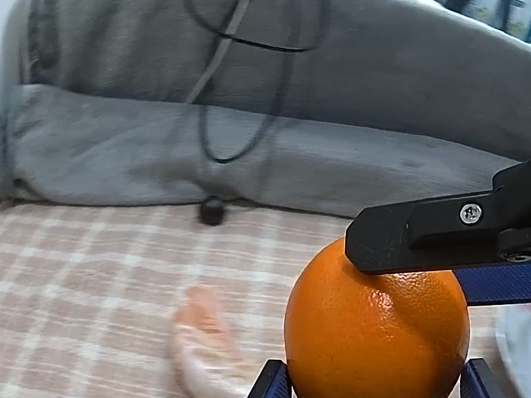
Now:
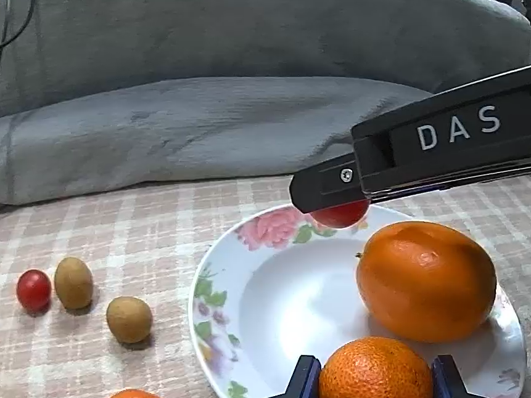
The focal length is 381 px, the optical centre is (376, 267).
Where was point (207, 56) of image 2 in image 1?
[461, 124]
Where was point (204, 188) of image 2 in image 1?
hidden
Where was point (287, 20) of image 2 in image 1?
[528, 112]
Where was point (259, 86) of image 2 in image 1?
[499, 164]
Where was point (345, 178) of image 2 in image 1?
moved
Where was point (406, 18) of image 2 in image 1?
out of view
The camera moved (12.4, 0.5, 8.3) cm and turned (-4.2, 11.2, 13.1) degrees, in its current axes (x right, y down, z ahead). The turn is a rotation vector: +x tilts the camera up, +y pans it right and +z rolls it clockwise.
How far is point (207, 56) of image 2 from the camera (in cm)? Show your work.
Match in image 1: (461, 124)
Lens distortion: too large to triangulate
Estimated depth ≈ 26.5 cm
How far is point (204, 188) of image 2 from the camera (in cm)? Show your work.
Match in image 1: hidden, so can't triangulate
Estimated depth ≈ 28.1 cm
